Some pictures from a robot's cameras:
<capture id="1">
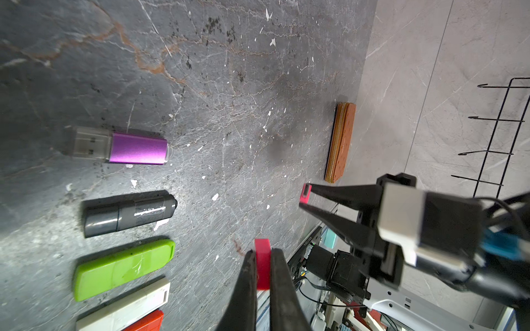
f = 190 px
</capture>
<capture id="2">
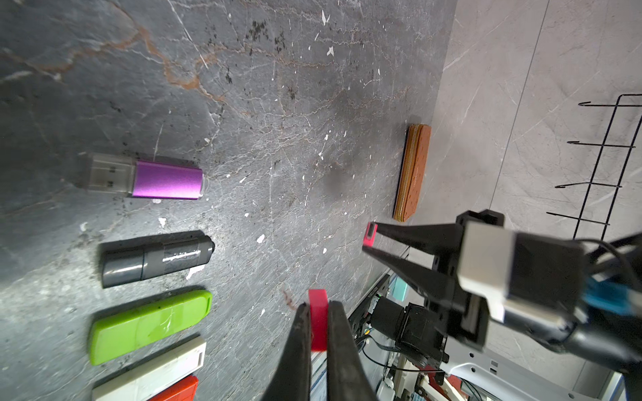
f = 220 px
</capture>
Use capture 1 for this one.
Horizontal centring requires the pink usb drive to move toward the right.
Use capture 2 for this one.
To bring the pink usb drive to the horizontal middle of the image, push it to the right.
